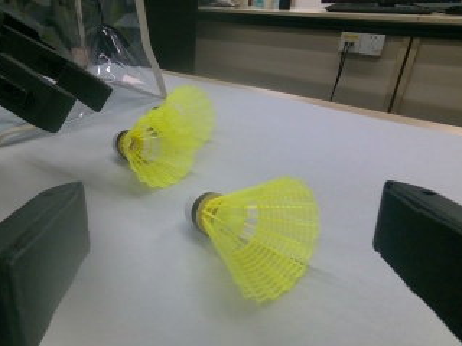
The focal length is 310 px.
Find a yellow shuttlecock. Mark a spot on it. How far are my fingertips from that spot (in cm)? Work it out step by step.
Where the fingertips would meet: at (227, 196), depth ≈ 11.2 cm
Yellow shuttlecock: at (279, 202), depth ≈ 18.1 cm
Ahead = object depth - fingertip depth = 18.1 - 11.2 = 6.9 cm
Right of the fingertips ≈ 3.5 cm
Down from the fingertips ≈ 0.8 cm
Distance = √(ahead² + right² + down²) = √(6.9² + 3.5² + 0.8²) = 7.8 cm
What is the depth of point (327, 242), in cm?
20.3
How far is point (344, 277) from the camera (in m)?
0.179
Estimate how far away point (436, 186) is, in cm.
26.2
